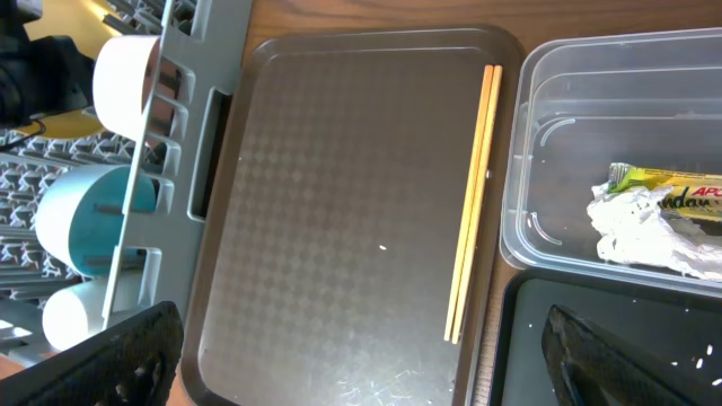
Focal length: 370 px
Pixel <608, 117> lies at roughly 27.7 centimetres from the camera.
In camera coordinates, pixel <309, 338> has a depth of 34.8 centimetres.
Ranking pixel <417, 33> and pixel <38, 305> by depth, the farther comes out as pixel <38, 305>.
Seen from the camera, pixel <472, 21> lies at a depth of 33.4 centimetres.
